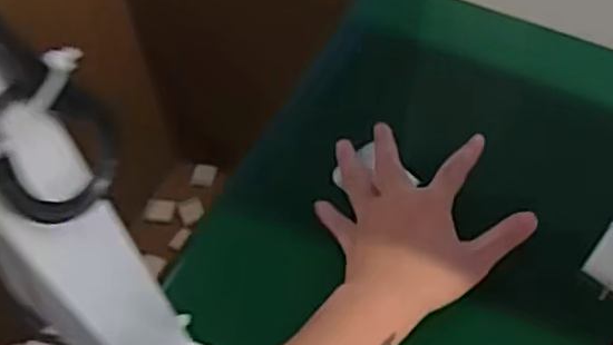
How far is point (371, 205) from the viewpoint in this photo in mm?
487

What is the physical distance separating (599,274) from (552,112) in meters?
0.39

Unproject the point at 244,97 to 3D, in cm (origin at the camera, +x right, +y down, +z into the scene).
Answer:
(-6.8, -9.1, 89.7)

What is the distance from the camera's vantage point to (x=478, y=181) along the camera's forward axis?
2.893 feet

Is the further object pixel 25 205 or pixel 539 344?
pixel 539 344

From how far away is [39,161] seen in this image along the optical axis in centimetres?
29.2

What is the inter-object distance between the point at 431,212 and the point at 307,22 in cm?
49.0

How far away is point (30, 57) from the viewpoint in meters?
0.27

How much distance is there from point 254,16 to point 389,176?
43.3 cm

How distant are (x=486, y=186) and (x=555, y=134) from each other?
0.353 feet

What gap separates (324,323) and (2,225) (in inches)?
6.43

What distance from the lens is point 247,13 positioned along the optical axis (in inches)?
34.36

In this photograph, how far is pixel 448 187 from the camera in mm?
477

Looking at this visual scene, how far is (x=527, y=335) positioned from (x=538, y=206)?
0.39 m

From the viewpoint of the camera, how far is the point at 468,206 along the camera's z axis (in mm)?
887

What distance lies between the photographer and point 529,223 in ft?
1.52

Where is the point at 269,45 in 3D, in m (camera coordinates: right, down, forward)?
(-0.040, -0.154, 0.890)

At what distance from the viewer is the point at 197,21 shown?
33.53 inches

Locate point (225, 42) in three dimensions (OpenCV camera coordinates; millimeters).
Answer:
(-88, -152, 873)
